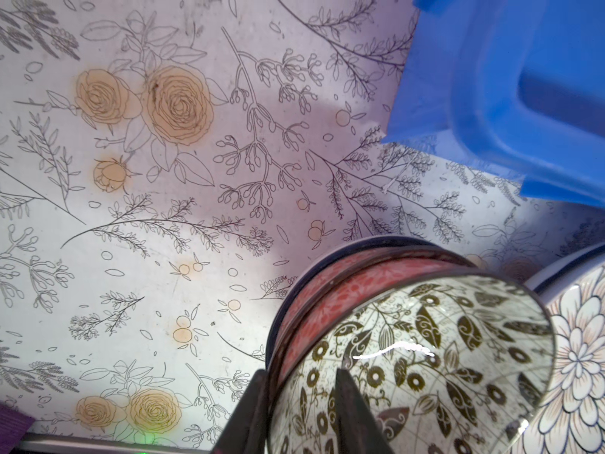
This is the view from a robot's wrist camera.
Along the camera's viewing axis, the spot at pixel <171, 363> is 18 centimeters out.
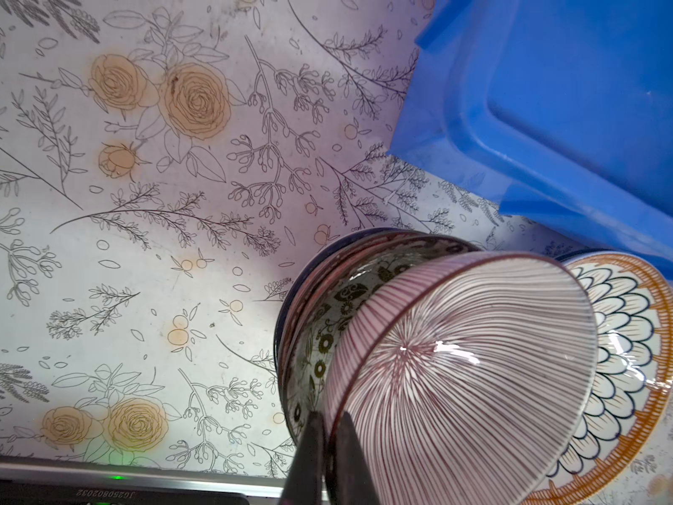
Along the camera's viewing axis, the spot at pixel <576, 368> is 12 centimeters out.
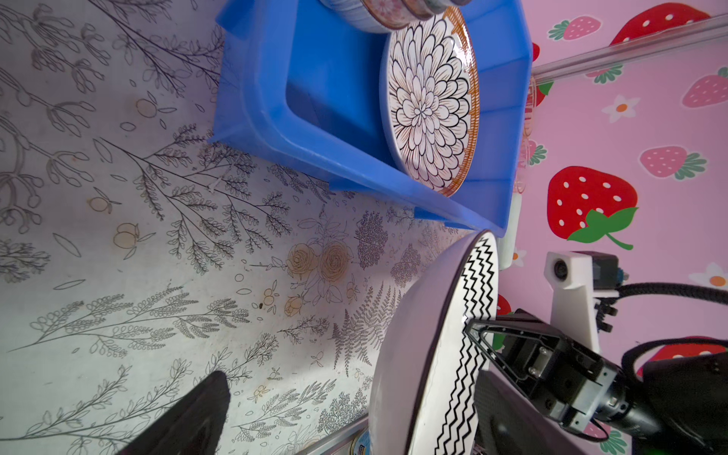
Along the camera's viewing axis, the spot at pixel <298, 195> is 22 centimeters out.
